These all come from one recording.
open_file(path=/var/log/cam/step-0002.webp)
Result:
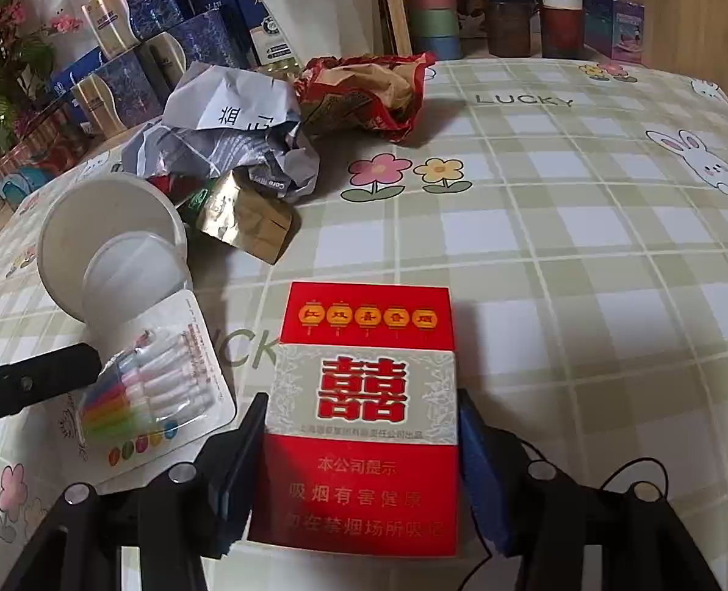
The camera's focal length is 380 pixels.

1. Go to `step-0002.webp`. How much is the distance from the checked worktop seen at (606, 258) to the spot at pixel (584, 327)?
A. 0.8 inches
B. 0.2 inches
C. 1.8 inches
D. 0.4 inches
C. 1.8 inches
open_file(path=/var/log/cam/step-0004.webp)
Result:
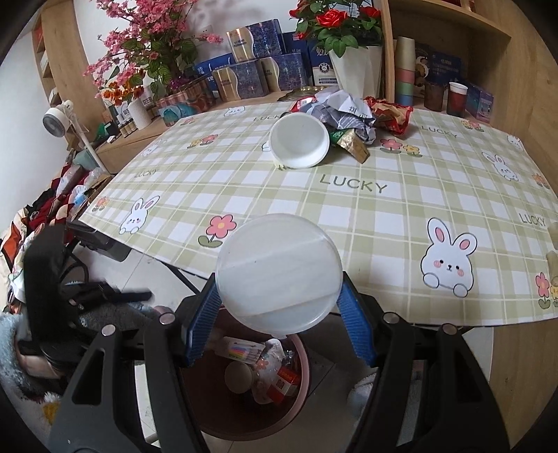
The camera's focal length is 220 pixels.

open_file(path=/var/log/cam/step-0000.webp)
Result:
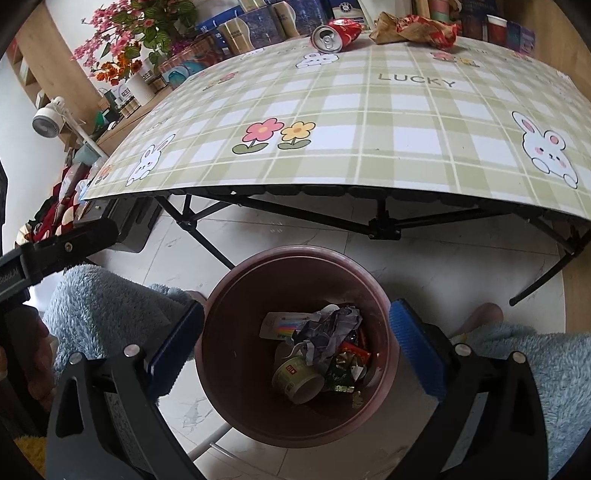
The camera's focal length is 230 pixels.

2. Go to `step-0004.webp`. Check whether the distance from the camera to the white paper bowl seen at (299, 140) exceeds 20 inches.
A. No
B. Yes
A. No
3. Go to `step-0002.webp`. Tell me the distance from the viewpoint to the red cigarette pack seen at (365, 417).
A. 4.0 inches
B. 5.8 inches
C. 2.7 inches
A. 4.0 inches
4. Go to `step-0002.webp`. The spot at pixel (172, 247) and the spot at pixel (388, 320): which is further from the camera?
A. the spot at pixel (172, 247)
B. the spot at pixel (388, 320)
A. the spot at pixel (172, 247)
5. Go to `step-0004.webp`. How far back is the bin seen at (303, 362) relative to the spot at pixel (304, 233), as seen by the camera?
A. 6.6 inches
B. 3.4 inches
A. 6.6 inches
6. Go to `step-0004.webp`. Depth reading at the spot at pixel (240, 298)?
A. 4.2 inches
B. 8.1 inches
A. 4.2 inches
